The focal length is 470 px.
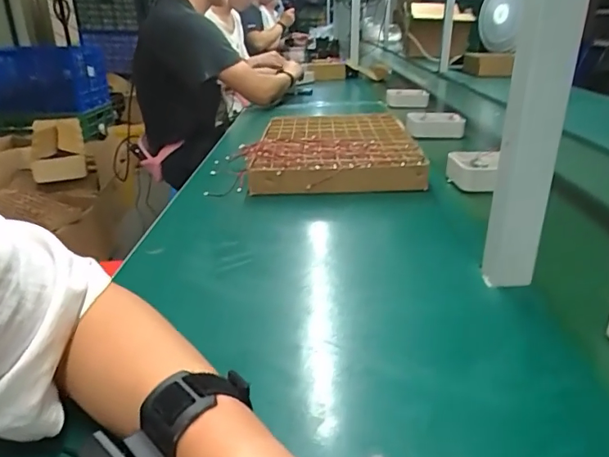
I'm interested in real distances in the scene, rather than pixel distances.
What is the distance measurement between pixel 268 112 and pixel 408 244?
100.7 cm

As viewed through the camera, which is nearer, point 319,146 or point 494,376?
point 494,376

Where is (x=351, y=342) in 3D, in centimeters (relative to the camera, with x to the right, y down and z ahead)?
(4.1, 9.9, 40.9)

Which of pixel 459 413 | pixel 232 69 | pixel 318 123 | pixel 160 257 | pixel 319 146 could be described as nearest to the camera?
pixel 459 413

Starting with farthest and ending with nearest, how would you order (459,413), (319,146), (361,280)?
(319,146)
(361,280)
(459,413)

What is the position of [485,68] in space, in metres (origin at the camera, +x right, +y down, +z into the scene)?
(0.827, -0.732, 2.113)

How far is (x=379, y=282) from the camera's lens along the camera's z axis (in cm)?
49.3

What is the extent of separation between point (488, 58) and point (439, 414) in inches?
81.77

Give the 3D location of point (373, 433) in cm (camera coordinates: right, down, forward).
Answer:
(4.7, 13.9, 32.1)

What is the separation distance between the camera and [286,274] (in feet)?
1.731

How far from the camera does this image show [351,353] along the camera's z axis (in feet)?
1.300

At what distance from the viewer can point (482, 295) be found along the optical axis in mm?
469

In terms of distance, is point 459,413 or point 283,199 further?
point 283,199

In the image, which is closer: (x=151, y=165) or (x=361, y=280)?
(x=361, y=280)

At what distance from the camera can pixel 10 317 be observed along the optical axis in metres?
0.275

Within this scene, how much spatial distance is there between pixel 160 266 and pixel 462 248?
1.160ft

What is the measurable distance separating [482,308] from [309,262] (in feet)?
0.644

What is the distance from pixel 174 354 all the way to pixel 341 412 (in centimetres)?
12.7

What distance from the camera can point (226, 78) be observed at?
143.4cm

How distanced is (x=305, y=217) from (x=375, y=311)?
0.855 feet

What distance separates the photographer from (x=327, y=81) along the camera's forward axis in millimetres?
2105

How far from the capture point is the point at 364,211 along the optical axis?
692 mm

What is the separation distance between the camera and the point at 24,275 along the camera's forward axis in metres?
0.286
